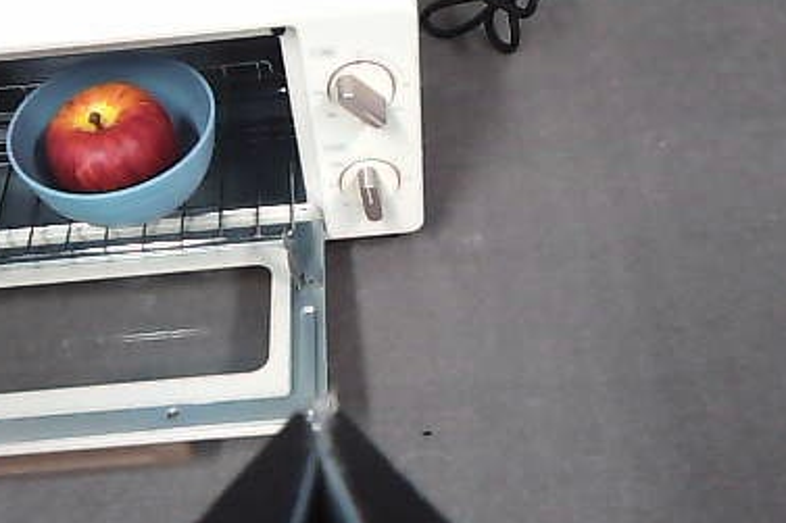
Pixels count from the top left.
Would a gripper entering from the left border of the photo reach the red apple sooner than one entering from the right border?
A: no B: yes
B: yes
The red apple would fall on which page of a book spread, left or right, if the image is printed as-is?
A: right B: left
B: left
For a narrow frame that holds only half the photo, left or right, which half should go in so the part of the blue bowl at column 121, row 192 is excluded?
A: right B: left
A: right
